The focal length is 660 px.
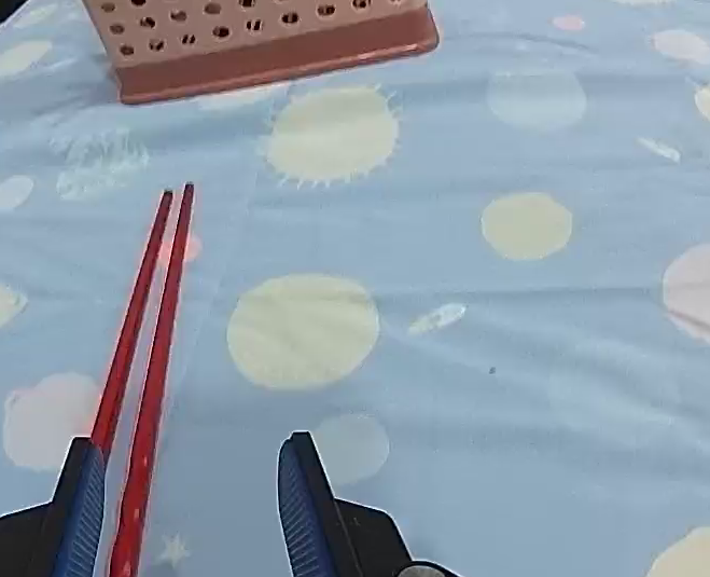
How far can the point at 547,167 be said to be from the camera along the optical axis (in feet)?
0.87

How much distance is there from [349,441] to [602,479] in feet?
0.26

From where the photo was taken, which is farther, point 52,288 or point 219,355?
point 52,288

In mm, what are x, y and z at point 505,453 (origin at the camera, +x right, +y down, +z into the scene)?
(46, 47, 189)

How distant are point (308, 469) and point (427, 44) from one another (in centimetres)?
28.6

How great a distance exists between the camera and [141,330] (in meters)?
0.24

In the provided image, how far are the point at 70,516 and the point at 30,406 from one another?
0.521ft

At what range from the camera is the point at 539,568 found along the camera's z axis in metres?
0.16

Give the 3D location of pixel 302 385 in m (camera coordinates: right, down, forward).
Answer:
(-0.017, 0.031, 0.216)

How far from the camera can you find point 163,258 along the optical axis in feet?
0.88

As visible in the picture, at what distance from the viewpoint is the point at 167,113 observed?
1.127 ft

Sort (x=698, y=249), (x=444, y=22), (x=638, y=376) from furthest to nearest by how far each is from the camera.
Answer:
(x=444, y=22)
(x=698, y=249)
(x=638, y=376)

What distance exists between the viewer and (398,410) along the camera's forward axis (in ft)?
0.67

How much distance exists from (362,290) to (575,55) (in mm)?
182

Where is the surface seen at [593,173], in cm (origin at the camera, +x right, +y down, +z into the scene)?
(9.9, -4.6, 25.9)

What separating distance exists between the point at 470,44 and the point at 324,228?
0.15m

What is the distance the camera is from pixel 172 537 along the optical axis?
0.18 metres

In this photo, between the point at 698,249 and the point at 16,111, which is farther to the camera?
the point at 16,111

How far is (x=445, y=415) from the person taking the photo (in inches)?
7.92

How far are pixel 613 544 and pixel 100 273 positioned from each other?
0.22 meters

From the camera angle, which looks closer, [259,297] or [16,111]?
[259,297]

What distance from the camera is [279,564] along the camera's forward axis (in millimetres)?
175

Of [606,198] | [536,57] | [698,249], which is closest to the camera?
[698,249]
